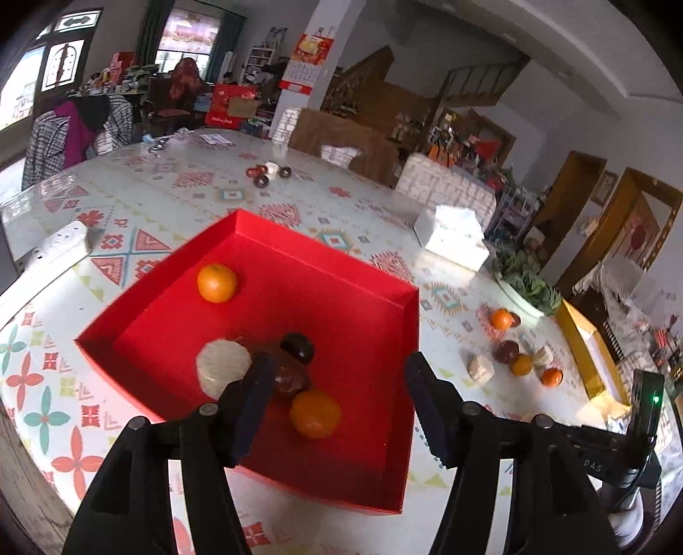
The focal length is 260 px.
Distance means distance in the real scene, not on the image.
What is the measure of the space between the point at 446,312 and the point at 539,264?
11.482 feet

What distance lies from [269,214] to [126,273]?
22.6 cm

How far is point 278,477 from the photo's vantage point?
133 mm

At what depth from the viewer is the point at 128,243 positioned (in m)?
0.227

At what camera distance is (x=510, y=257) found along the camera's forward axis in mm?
510

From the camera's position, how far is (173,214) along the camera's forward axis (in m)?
0.293

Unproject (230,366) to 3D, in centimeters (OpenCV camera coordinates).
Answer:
(-6.9, 4.9, 15.1)

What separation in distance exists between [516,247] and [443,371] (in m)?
4.034

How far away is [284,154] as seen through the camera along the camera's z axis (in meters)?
0.649

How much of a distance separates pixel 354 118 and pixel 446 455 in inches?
160.78

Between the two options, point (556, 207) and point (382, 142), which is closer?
point (382, 142)

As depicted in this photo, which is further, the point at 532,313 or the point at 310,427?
the point at 532,313

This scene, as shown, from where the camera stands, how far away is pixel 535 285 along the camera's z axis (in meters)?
0.456

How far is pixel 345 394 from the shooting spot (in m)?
0.200

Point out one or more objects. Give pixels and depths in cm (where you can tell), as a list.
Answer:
- dark plum [298, 347]: 19.1 cm
- red tray [410, 342]: 24.3 cm
- orange [315, 413]: 15.0 cm
- dark red fruit [290, 378]: 16.6 cm
- white power strip [51, 256]
- beige cake [222, 369]: 14.6 cm

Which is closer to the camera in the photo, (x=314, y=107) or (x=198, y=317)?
(x=198, y=317)

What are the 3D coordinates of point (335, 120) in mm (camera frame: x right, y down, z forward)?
(-20, -623, 833)

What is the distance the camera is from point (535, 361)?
325 millimetres
